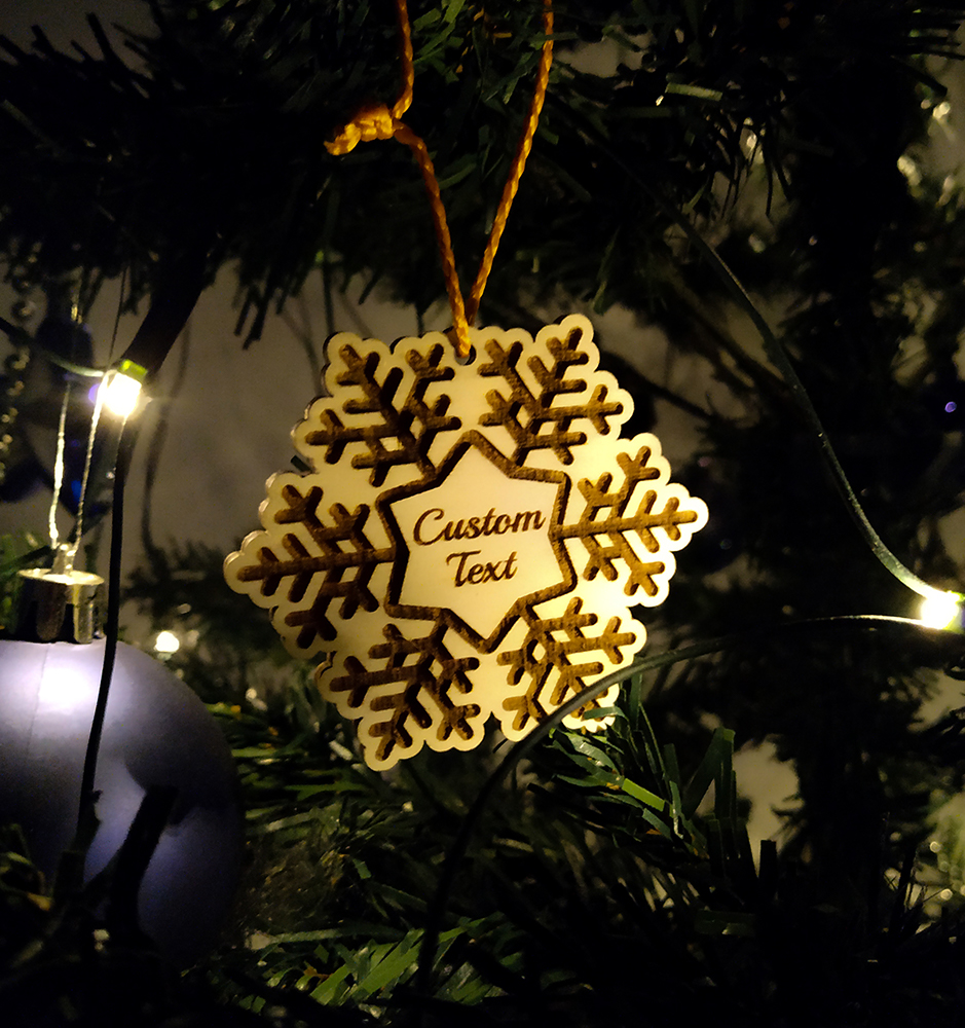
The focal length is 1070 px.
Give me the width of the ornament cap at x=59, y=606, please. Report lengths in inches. 0.5 inches.
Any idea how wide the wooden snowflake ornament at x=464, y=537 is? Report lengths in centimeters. 7.9 centimeters.
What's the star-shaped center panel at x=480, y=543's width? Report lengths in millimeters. 34 millimeters.
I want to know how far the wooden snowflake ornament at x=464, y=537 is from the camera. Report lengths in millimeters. 187 millimeters.
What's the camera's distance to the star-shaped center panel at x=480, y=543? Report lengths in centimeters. 18.7 centimeters.
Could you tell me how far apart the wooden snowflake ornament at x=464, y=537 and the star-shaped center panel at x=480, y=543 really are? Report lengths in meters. 0.003 meters.
